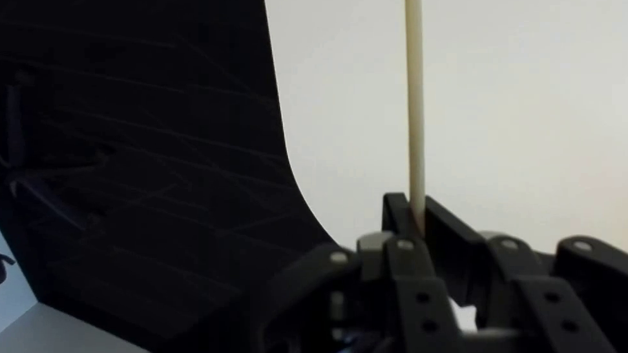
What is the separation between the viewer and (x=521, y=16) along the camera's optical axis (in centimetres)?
29.8

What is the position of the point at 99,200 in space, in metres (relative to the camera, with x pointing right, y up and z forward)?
(-0.930, -0.104, 2.086)

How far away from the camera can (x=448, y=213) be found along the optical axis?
0.149 m

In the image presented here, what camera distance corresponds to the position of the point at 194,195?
1799 millimetres

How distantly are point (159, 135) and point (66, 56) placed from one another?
15.97 inches

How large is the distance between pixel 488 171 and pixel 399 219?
0.791ft

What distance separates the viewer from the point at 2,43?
68.43 inches

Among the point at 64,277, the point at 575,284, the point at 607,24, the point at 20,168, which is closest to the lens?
the point at 575,284

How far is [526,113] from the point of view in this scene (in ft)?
1.075

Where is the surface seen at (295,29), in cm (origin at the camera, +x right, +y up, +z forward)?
(-1.4, 11.5, 36.9)

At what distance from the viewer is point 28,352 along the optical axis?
2.698m

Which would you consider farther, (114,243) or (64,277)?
(64,277)

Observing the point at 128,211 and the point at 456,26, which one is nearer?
the point at 456,26

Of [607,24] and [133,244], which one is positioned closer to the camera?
[607,24]

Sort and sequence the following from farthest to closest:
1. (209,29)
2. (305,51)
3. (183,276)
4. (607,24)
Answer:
(183,276), (209,29), (305,51), (607,24)

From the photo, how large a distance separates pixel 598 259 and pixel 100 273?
2.700m

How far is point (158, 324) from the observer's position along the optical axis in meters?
2.530

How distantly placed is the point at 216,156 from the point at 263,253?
0.440m

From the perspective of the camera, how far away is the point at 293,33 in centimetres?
37.2

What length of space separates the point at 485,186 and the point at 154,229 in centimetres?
187.0

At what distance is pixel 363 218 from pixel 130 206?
1779mm

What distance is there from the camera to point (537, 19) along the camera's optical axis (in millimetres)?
294

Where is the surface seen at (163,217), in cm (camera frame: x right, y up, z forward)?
(-62.0, -17.0, 196.9)
